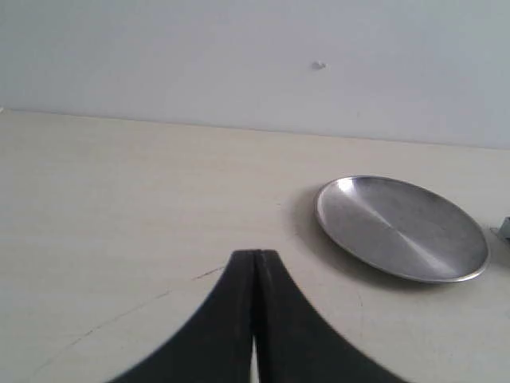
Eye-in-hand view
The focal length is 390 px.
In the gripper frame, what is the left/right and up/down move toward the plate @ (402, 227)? right 17.8 cm and down 15.7 cm
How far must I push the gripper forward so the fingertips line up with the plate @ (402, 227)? roughly 32.3 cm
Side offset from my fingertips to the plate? right 17.8 cm
